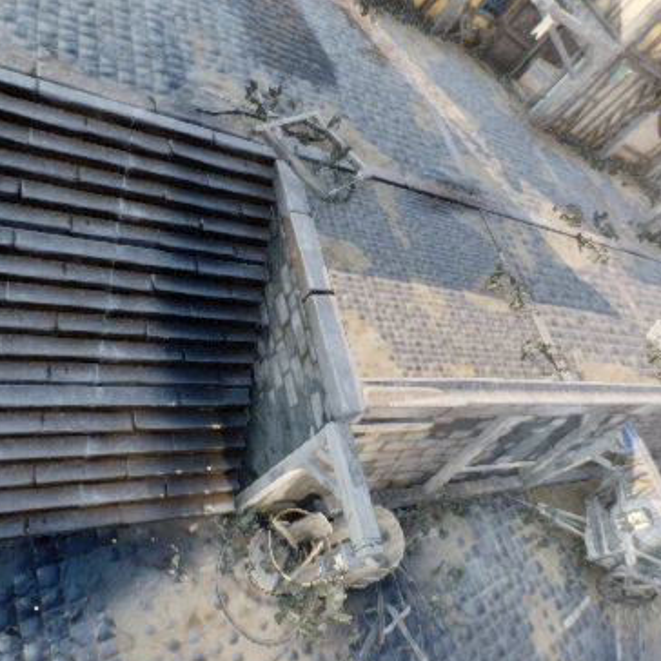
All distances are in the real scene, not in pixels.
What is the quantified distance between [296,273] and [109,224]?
2.51 metres

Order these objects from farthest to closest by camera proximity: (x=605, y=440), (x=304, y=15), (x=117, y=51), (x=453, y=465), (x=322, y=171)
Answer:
(x=304, y=15), (x=605, y=440), (x=453, y=465), (x=322, y=171), (x=117, y=51)

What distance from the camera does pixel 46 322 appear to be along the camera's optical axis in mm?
7215

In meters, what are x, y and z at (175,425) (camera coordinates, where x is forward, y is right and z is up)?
(8.25, -2.13, -1.27)

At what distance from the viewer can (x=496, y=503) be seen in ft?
40.1

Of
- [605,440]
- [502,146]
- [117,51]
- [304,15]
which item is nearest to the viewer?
[117,51]

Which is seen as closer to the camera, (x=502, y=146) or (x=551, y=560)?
(x=551, y=560)

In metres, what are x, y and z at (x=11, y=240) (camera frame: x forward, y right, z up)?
(6.87, -3.73, 1.08)

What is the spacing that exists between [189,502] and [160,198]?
4296mm

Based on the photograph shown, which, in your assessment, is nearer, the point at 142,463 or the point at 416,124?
the point at 142,463

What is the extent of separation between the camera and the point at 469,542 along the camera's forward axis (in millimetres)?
11302

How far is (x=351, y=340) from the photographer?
7556 millimetres

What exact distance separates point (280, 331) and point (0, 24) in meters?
5.26

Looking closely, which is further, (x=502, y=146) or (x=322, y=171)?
(x=502, y=146)

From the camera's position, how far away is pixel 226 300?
8.54m

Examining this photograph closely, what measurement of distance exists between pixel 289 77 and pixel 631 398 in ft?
28.1

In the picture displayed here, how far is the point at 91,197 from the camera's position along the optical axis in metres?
7.37

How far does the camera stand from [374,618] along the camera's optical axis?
9.47 m

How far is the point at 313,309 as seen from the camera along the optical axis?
757cm

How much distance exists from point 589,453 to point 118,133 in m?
9.84

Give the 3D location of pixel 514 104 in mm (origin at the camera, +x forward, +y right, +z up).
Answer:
(16473, 5470, 6730)

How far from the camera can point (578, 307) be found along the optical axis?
37.9 feet

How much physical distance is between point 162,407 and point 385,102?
25.2 ft
